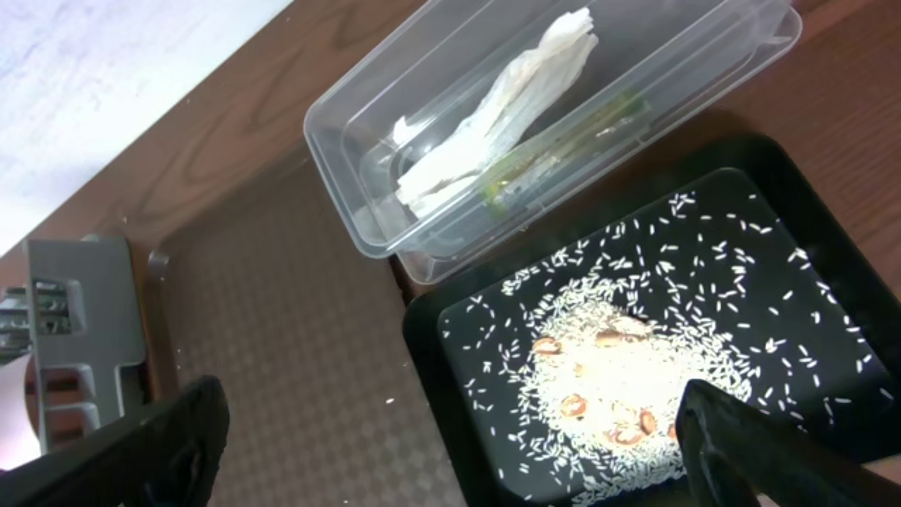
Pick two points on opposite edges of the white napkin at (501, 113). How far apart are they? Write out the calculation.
Physical size ~ 4.3 cm
Edge pixels: (484, 96), (523, 134)
Size in the image = sqrt((523 - 484)**2 + (134 - 96)**2) = 54 px
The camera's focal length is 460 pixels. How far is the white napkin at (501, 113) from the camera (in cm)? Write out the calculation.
Distance from the camera = focal length * physical size / size in the image = 460 * 4.3 / 54 = 36.6 cm
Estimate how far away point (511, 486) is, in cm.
32.7
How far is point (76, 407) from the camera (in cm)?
44.1
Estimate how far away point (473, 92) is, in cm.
37.8
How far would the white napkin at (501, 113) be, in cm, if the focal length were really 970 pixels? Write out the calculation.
Distance from the camera = focal length * physical size / size in the image = 970 * 4.3 / 54 = 77.2 cm
